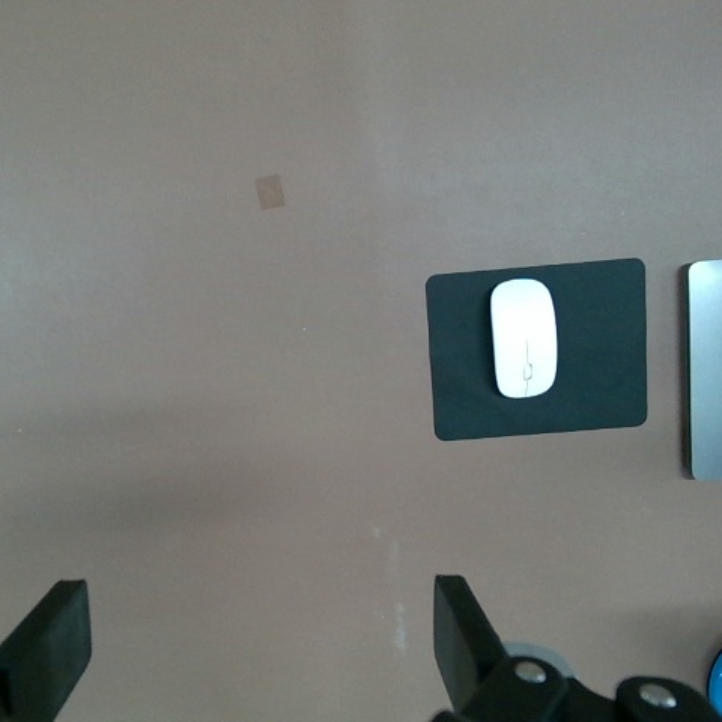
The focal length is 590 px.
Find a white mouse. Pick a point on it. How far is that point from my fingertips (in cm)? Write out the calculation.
Where the fingertips would meet: pixel (264, 587), depth ~ 16.4 cm
White mouse: pixel (522, 304), depth ~ 55.1 cm
Forward = object depth - fingertip depth = 55.1 - 16.4 = 38.7 cm
Right of the fingertips ~ 22.0 cm
Down from the fingertips ~ -12.2 cm
Distance = sqrt(forward**2 + right**2 + down**2) = sqrt(38.7**2 + 22.0**2 + (-12.2)**2) = 46.2 cm
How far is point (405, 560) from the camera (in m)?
0.598
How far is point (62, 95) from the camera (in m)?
0.542
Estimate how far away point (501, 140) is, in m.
0.534
